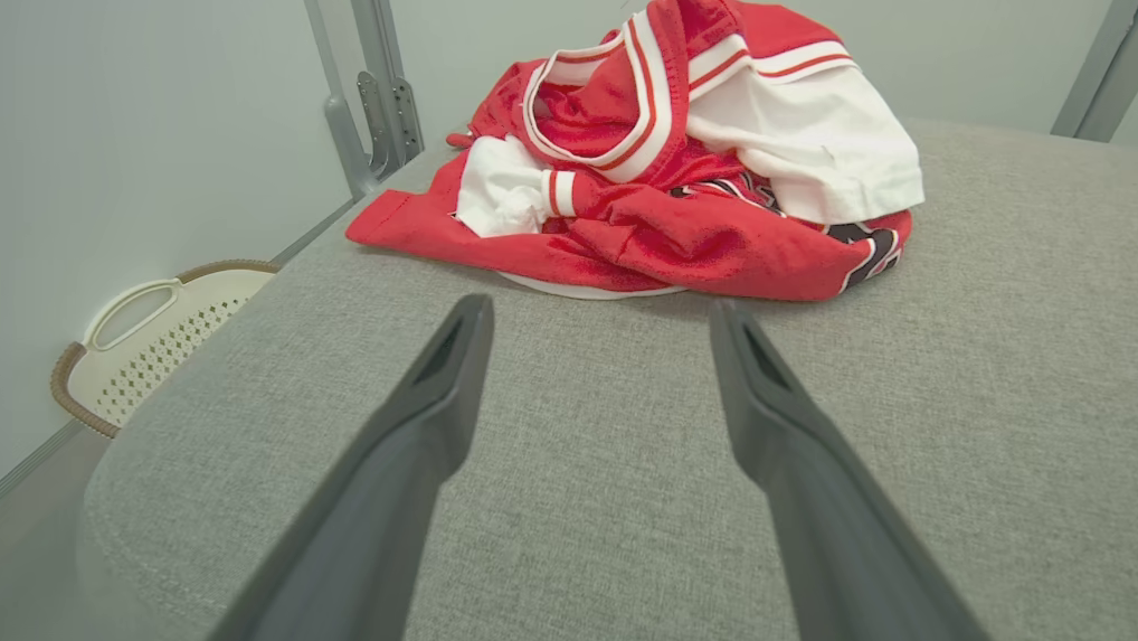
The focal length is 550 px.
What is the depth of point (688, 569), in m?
0.174
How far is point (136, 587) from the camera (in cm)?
18.3
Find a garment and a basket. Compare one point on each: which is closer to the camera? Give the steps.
Garment: at (685, 159), depth ≈ 26.4 cm
Basket: at (154, 331), depth ≈ 58.0 cm
Depths: 26.4 < 58.0
Closer to the camera: garment
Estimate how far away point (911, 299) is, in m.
0.249
